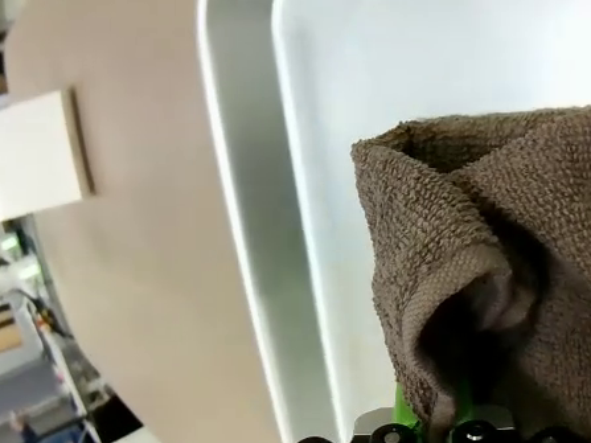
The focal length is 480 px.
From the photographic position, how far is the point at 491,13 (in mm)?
112

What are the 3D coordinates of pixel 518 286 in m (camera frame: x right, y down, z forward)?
(0.051, 0.015, 0.101)

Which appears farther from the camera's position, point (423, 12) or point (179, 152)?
point (179, 152)

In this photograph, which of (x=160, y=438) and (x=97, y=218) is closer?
(x=97, y=218)

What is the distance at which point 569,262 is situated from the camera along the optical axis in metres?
0.092

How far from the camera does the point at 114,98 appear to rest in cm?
32.2

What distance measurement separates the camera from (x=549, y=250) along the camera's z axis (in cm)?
9.6

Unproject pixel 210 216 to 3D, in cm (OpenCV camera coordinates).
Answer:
(-4.6, -0.3, 25.7)

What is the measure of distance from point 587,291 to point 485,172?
0.120 feet

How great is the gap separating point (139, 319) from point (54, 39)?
0.941 ft

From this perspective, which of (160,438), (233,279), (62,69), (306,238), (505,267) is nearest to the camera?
(505,267)

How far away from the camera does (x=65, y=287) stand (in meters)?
0.733

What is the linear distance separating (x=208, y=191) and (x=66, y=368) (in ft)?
7.190

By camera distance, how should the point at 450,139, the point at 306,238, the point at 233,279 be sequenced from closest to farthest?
1. the point at 450,139
2. the point at 306,238
3. the point at 233,279

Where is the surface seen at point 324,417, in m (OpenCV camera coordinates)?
(0.013, 0.095, 0.221)

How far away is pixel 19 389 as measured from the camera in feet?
14.274

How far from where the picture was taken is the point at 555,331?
0.100 m

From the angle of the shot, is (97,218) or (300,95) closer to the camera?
(300,95)

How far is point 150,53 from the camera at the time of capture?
260 millimetres

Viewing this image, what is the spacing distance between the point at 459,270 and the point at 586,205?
0.032 m

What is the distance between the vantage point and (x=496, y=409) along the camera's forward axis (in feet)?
0.339

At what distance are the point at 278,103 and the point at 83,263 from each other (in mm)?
457

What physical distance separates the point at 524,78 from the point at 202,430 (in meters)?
0.393
